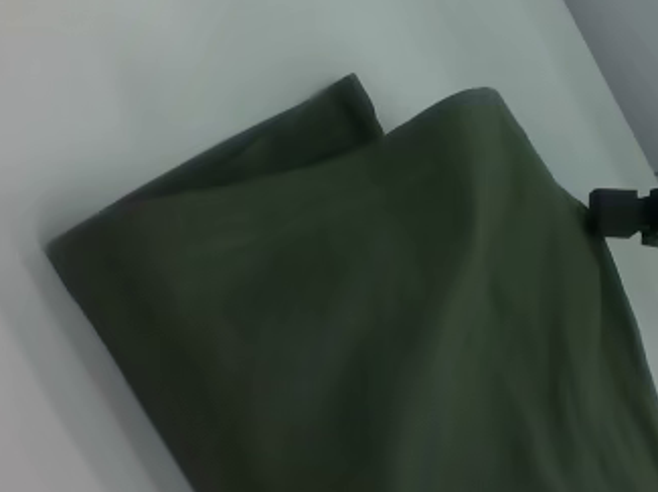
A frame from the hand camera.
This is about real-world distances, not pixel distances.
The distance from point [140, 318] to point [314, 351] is 5.8cm.
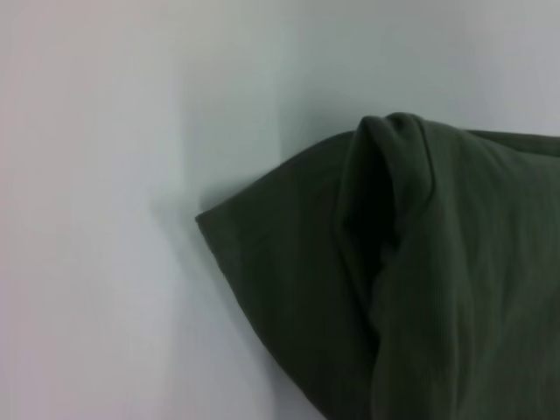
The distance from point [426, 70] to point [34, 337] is 20.9cm.
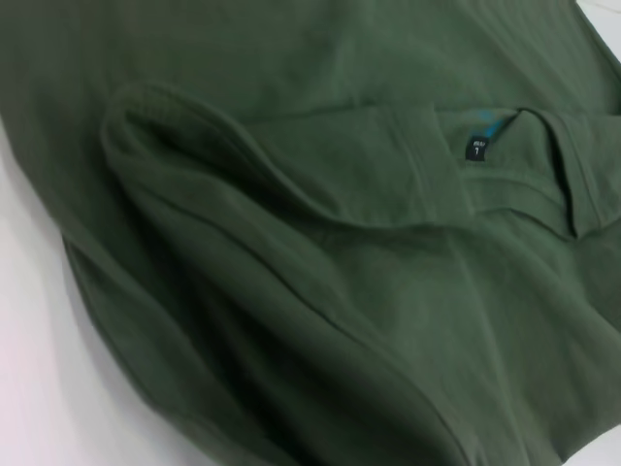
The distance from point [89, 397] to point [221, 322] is 4.7cm.
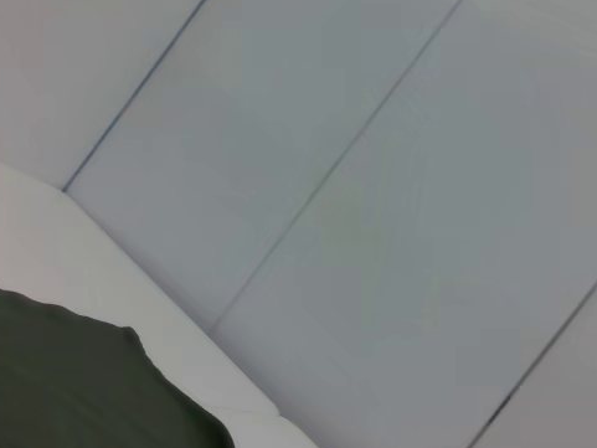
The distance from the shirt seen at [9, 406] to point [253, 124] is 72.5cm.
